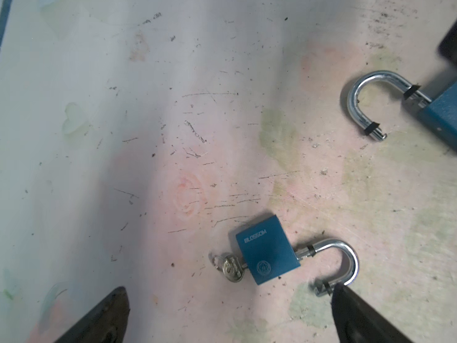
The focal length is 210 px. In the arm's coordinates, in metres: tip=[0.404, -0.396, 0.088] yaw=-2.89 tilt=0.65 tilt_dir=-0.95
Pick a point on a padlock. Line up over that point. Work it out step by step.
Padlock: at (271, 257)
Spot straight below the gripper: (249, 260)
Offset right in the image ≈ 0.016 m
Offset up in the image ≈ 0.003 m
Image right, in the arm's axes = (cos(yaw), sin(yaw)) = (cos(-2.89), sin(-2.89)) = (-0.969, -0.249)
Image up, in the arm's axes = (-sin(yaw), cos(yaw)) = (0.249, -0.969)
Move = offset right × image right + offset up × image up = 0.016 × (-0.969, -0.249) + 0.003 × (0.249, -0.969) = (-0.015, -0.007) m
New position = tip + move = (0.404, -0.396) + (-0.015, -0.007) = (0.389, -0.403) m
Distance to move = √((-0.015)² + (-0.007)²) = 0.017 m
Lined up already (within 0.02 m)? 0.017 < 0.02, so yes
